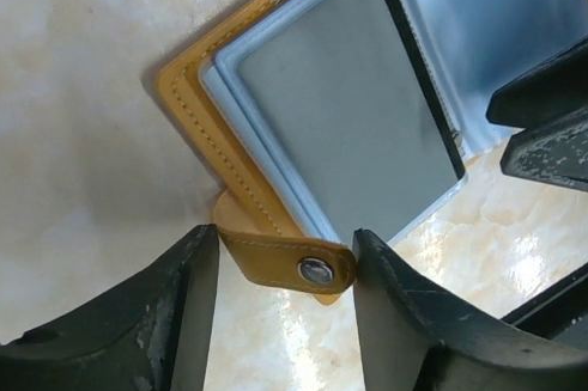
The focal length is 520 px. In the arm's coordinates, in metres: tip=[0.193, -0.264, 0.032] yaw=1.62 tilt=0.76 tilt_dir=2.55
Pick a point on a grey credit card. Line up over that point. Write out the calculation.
Grey credit card: pixel (351, 116)
Going straight down, the gripper lands at: (281, 242)
Offset right in the picture ≈ 0.029 m
Offset up in the picture ≈ 0.033 m
Picture right, in the arm's axes = (cos(yaw), sin(yaw)) = (cos(1.62), sin(1.62)) = (-0.049, 0.999)
Picture up, in the arm's axes = (-sin(yaw), cos(yaw)) = (-0.999, -0.049)
Move = offset right × picture right + offset up × picture up = 0.029 × (-0.049, 0.999) + 0.033 × (-0.999, -0.049) = (-0.034, 0.027) m
New position = tip + move = (0.193, -0.264) + (-0.034, 0.027) = (0.159, -0.237) m
Length of the move = √((-0.034)² + 0.027²) = 0.043 m
Lined up to begin with (within 0.02 m)? 0.043 ≥ 0.02, so no
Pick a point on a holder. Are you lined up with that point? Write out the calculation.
Holder: pixel (186, 98)
Going straight down, the gripper lands at: (281, 242)
Offset right in the picture ≈ -0.022 m
Offset up in the picture ≈ 0.041 m
Picture right, in the arm's axes = (cos(yaw), sin(yaw)) = (cos(1.62), sin(1.62)) = (-0.049, 0.999)
Picture up, in the arm's axes = (-sin(yaw), cos(yaw)) = (-0.999, -0.049)
Move = offset right × picture right + offset up × picture up = -0.022 × (-0.049, 0.999) + 0.041 × (-0.999, -0.049) = (-0.040, -0.024) m
New position = tip + move = (0.193, -0.264) + (-0.040, -0.024) = (0.153, -0.288) m
Length of the move = √((-0.040)² + (-0.024)²) = 0.047 m
Lined up (within 0.02 m)? 0.047 ≥ 0.02, so no
